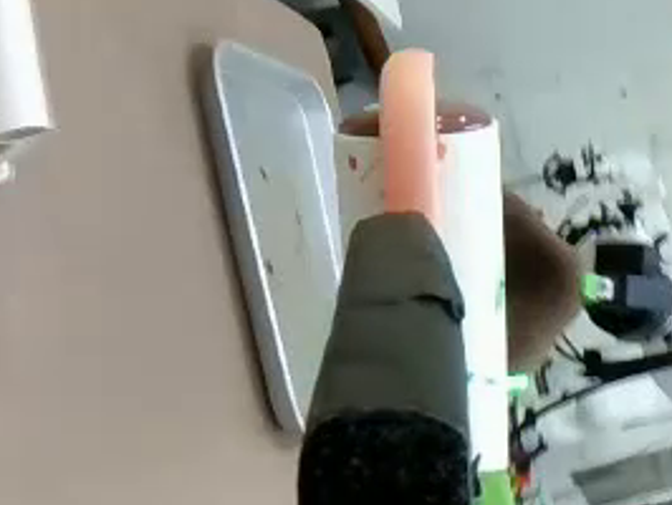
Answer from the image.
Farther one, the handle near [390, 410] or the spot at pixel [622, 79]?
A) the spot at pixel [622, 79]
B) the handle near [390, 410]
A

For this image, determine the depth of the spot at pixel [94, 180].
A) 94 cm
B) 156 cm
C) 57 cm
C

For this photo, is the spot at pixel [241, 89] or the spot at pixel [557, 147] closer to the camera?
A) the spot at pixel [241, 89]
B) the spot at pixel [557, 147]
A

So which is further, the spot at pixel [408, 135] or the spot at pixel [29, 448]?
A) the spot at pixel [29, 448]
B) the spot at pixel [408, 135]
A

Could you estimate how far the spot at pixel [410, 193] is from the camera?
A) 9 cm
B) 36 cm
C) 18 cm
C

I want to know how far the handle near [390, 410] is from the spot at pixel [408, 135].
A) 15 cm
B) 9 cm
B

